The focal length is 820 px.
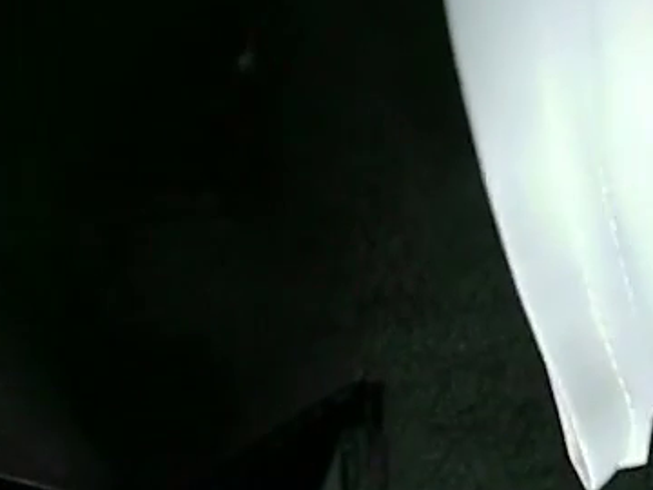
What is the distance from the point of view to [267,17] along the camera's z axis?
137 mm

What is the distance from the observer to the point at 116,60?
150mm

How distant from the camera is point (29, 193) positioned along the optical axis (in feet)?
0.57

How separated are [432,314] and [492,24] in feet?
0.20

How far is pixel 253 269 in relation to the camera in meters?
0.17

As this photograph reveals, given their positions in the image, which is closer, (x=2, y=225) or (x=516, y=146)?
(x=516, y=146)

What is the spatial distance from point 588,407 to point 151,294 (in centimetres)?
9.7

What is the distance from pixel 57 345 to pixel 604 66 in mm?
140

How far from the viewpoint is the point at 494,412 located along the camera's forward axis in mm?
177

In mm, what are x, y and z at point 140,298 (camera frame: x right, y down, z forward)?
(-40, 12, 184)

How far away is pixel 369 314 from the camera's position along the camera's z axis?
0.17 metres

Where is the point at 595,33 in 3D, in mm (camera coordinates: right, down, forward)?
(41, -32, 124)

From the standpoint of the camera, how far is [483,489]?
19.3cm

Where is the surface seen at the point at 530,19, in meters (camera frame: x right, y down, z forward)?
(0.031, -0.035, 0.125)

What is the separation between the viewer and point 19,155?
169 mm

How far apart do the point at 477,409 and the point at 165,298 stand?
72 millimetres

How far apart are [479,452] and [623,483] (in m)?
0.03

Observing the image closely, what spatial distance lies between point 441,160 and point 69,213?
0.258 feet

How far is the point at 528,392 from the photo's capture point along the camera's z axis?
171mm

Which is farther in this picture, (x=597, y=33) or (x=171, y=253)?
(x=171, y=253)

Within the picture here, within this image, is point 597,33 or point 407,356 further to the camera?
point 407,356
